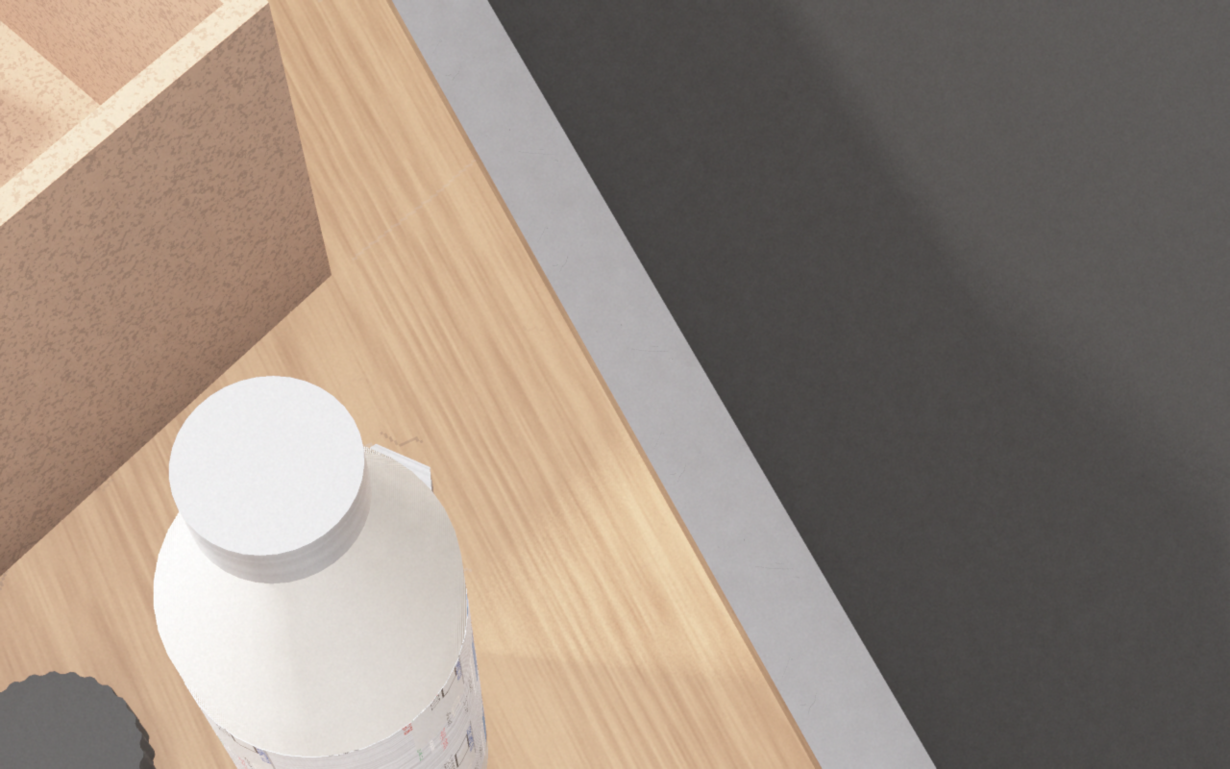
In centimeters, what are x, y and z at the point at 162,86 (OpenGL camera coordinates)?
(-9.2, 6.1, -40.0)

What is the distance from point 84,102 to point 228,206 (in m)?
0.107

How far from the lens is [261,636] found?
324mm

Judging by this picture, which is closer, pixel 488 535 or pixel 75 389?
pixel 75 389

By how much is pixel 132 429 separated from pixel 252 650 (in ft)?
0.565

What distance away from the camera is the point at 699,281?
114.5 centimetres

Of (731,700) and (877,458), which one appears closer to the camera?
(731,700)

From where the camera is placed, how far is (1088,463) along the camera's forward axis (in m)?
0.756

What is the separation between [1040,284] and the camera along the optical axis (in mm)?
729

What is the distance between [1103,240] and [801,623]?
20.47 inches

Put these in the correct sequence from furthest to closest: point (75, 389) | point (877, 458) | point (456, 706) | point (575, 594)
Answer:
point (877, 458) > point (575, 594) > point (75, 389) > point (456, 706)

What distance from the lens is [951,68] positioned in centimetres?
72.1

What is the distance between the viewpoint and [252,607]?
1.049 feet

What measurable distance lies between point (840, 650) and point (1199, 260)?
1.851 ft

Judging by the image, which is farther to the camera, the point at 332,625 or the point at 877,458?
the point at 877,458

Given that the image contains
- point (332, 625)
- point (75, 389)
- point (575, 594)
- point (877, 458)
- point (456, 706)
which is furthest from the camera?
point (877, 458)

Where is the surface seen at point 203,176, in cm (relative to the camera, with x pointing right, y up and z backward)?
(-9.1, 4.6, -43.4)

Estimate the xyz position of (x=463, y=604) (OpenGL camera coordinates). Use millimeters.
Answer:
(-28, -40, -358)

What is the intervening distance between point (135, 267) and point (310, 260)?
0.238ft

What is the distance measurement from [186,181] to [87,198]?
3.1 cm

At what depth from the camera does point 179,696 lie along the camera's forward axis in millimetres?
469

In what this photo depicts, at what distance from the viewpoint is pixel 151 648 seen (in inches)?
18.66

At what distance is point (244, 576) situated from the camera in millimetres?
307
